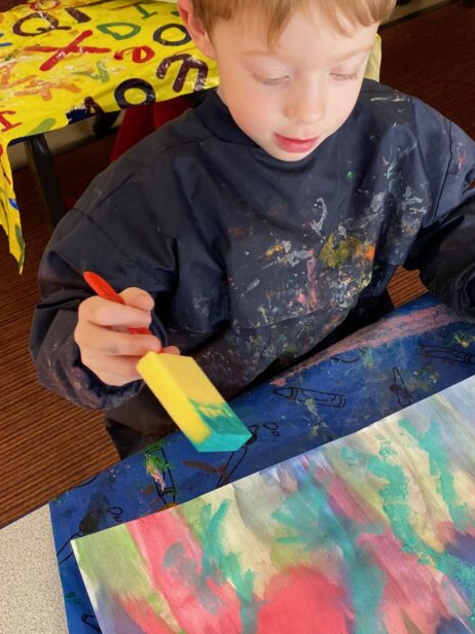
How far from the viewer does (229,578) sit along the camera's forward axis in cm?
54

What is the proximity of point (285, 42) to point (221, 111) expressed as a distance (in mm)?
154

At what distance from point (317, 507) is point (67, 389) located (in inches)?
9.5

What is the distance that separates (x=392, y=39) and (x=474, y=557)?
93.2 inches

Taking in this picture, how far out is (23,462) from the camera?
60.2 inches

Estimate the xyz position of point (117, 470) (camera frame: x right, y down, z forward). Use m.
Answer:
(-0.10, 0.13, 0.64)

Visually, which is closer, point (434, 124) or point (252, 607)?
point (252, 607)

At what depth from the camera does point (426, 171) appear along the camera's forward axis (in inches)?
31.8

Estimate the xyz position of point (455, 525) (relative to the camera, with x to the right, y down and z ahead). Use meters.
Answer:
(0.16, 0.16, 0.57)

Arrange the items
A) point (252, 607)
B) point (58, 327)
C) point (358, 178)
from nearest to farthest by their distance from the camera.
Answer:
point (252, 607)
point (58, 327)
point (358, 178)

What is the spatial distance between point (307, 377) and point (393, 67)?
2002 millimetres

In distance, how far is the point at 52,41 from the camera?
120 centimetres

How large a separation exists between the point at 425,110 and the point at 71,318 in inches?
16.9

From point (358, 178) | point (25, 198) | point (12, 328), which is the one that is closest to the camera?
point (358, 178)

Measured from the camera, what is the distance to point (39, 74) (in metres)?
1.13

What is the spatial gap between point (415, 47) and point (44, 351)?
7.29 ft

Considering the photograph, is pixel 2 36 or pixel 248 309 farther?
pixel 2 36

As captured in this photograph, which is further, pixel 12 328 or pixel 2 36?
pixel 12 328

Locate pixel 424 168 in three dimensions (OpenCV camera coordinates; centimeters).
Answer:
(19, -15, 81)

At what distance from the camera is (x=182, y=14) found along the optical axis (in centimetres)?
70

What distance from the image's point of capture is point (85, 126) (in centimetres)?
237

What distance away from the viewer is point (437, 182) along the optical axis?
815 mm

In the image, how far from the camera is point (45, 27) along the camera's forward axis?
48.8 inches
